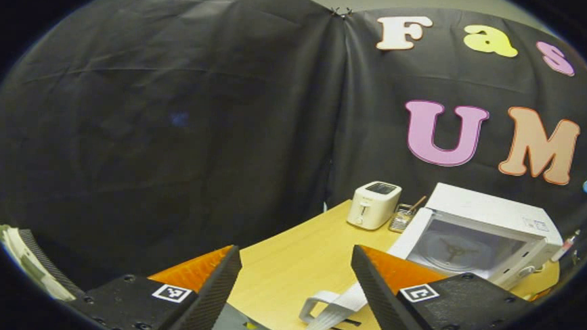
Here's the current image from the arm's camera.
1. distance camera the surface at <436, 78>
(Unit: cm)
about 66.1 cm
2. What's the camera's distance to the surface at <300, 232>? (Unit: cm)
about 70.7 cm
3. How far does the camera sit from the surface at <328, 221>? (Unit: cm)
about 80.5 cm
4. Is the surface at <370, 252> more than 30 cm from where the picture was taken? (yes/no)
no
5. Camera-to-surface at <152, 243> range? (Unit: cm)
about 54.3 cm
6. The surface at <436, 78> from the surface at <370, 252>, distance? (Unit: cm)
about 87.7 cm
